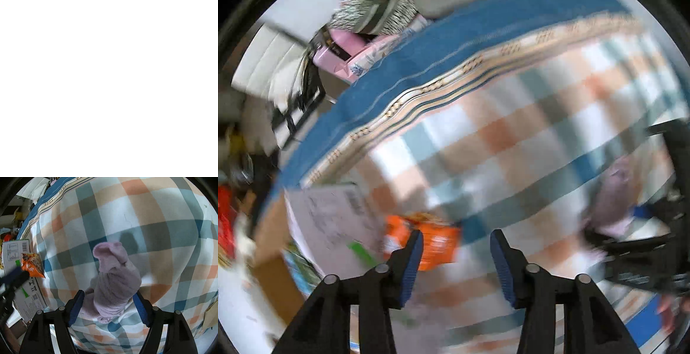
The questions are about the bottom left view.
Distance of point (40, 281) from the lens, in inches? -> Depth: 6.7 in.
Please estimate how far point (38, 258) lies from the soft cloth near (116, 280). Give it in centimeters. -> approx 18.4 cm
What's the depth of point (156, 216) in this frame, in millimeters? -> The camera is 66 mm from point (156, 216).
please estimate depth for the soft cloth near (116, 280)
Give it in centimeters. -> Roughly 8.4 cm.
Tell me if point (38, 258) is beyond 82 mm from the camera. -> yes
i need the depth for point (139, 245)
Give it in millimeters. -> The camera is 83 mm from point (139, 245).
